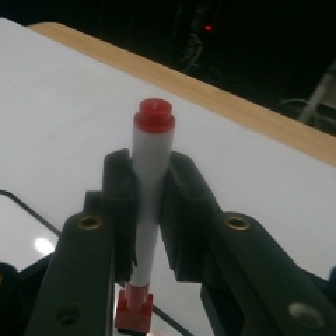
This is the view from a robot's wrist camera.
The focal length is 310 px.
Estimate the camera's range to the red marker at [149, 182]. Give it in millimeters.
about 90 mm
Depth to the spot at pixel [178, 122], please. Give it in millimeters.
about 305 mm
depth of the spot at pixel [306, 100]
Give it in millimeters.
about 1498 mm
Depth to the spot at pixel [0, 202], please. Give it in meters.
about 0.185 m
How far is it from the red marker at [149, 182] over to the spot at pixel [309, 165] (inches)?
about 9.6 in
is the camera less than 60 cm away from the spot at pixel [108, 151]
yes
